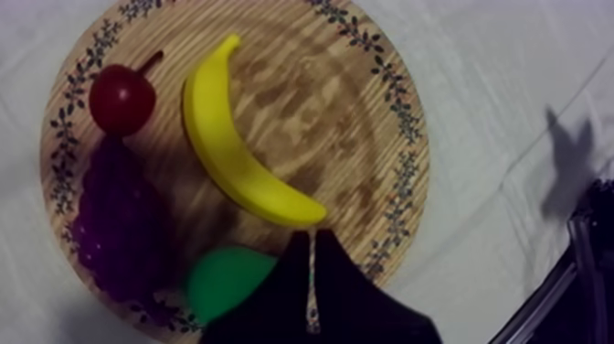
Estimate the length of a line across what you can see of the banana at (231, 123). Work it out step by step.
True size: about 13.6 cm
Opposite edges: (201, 61), (282, 224)
Apparent size = sqrt((282 - 201)^2 + (224 - 61)^2) = 182 px
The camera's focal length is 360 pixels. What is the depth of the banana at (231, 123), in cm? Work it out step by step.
Depth = focal length * true size / apparent size = 360 * 13.6 / 182 = 26.9 cm
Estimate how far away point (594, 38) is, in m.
0.403
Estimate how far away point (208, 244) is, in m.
0.272
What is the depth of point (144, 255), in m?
0.215
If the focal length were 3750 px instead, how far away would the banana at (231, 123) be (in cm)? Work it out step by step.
Depth = focal length * true size / apparent size = 3750 * 13.6 / 182 = 280.2 cm
